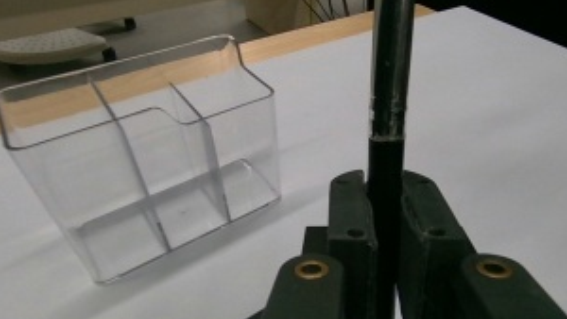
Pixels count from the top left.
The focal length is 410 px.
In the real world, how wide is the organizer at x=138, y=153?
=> About 0.128 metres.
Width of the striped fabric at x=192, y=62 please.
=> There isn't a striped fabric in this view.
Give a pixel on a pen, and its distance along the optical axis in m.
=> x=386, y=172, 0.082 metres
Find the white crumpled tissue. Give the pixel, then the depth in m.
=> This image doesn't seem to have a white crumpled tissue in it.
